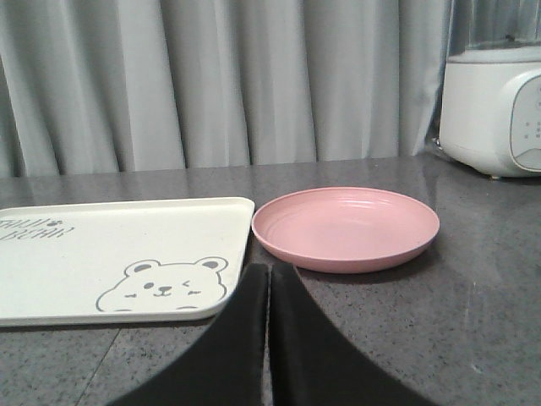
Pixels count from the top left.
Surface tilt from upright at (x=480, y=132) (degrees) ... 3 deg
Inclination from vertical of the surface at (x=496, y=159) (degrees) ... 22 deg
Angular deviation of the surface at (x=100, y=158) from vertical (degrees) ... 4 deg
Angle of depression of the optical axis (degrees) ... 20 deg
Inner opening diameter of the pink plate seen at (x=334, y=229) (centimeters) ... 19.1 centimeters
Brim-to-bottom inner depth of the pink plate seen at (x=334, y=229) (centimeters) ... 2.3 centimeters
